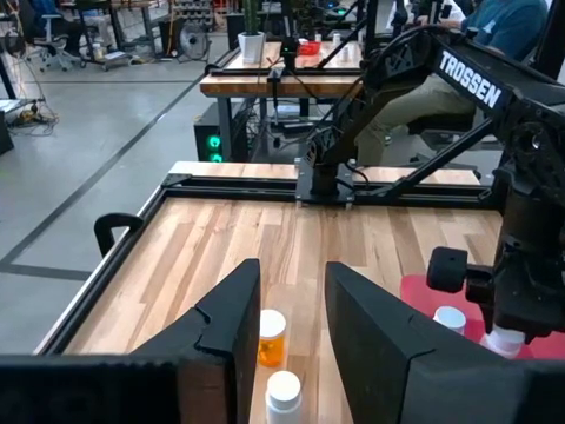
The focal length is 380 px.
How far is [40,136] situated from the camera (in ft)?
11.889

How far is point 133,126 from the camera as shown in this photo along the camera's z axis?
149.46 inches

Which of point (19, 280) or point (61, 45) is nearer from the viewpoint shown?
point (19, 280)

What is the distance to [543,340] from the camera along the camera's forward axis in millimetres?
510

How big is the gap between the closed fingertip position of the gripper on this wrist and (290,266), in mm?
573

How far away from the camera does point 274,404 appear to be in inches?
15.77

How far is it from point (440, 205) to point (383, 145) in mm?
1412

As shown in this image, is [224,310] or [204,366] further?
[224,310]

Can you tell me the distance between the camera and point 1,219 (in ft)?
7.849

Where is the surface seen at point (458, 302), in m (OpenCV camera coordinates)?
(0.256, 0.132, 0.566)

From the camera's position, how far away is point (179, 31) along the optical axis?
6098 mm

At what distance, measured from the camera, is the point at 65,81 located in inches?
204.34

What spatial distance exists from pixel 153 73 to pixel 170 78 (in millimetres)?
470

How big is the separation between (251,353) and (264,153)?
9.208ft

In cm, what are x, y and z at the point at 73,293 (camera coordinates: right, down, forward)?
(-104.2, 40.8, 183.5)

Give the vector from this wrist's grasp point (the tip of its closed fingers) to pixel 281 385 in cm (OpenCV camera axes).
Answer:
(-0.5, 16.8, 30.0)

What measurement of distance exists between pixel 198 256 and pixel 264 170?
0.341 metres

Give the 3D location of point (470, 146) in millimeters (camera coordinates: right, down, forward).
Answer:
(361, -126, 751)

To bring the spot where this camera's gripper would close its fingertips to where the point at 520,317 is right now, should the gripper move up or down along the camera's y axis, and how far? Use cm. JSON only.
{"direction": "down", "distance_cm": 7.8}

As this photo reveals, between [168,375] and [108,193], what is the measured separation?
2901 mm

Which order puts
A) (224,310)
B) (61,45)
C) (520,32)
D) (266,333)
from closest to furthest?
(224,310)
(266,333)
(520,32)
(61,45)

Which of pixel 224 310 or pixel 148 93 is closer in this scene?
pixel 224 310

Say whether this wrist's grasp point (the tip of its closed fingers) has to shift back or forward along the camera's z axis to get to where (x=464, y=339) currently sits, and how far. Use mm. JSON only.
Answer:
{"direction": "back", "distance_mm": 46}

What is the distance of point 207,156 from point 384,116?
3.588ft

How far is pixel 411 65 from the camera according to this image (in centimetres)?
49.4

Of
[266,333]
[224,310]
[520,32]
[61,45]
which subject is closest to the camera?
[224,310]

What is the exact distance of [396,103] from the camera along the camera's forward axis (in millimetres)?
2080
